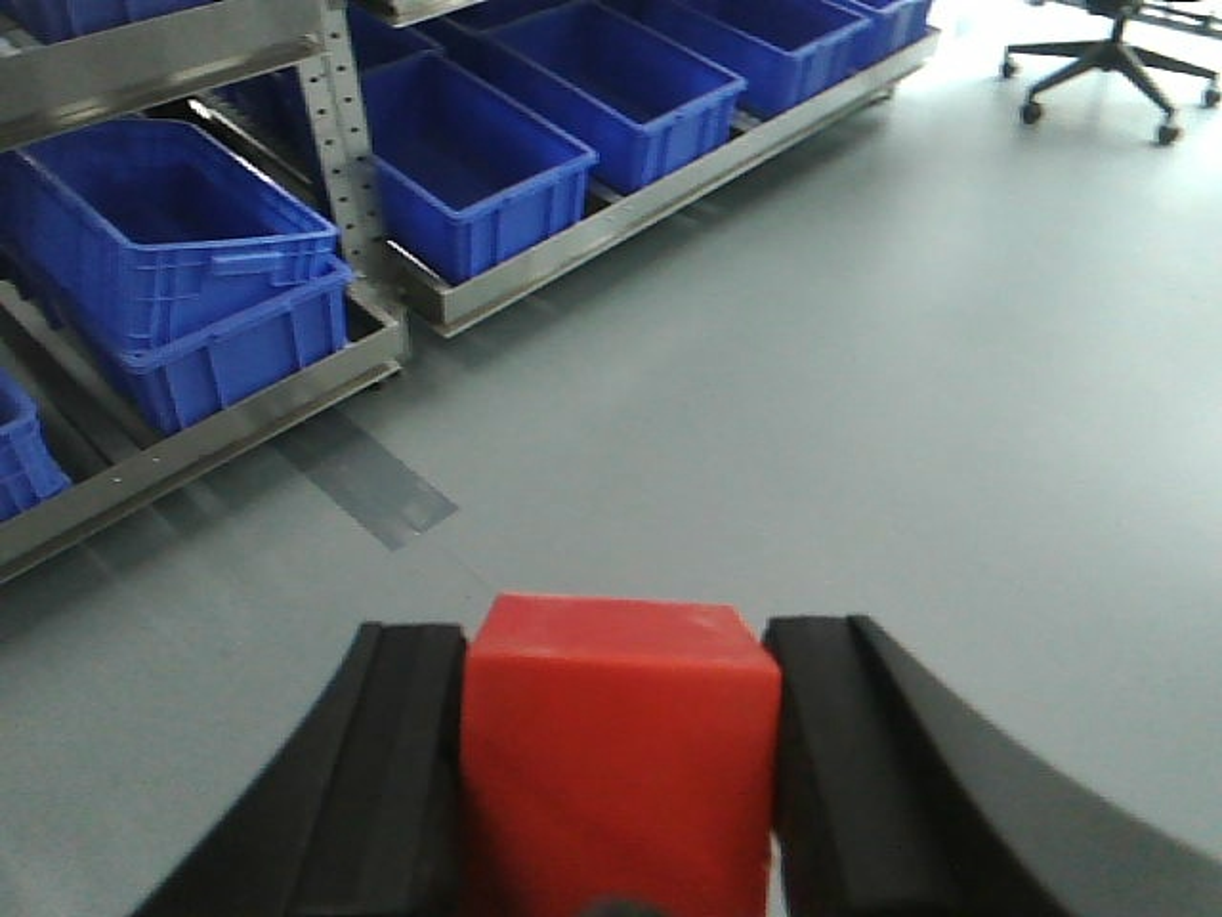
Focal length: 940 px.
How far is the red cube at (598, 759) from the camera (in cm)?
10.0
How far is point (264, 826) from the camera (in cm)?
8.1
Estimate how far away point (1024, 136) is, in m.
2.750
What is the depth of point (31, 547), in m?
1.302
